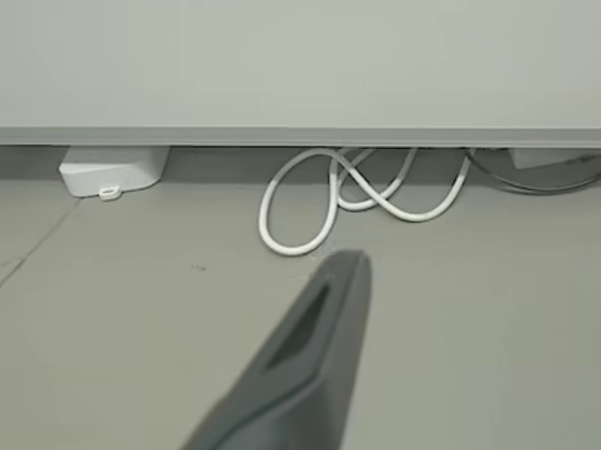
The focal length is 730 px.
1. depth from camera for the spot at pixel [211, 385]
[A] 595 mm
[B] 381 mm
[A]
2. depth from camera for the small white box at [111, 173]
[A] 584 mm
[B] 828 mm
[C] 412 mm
[B]
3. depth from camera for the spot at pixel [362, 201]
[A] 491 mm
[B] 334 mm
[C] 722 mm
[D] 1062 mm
[C]
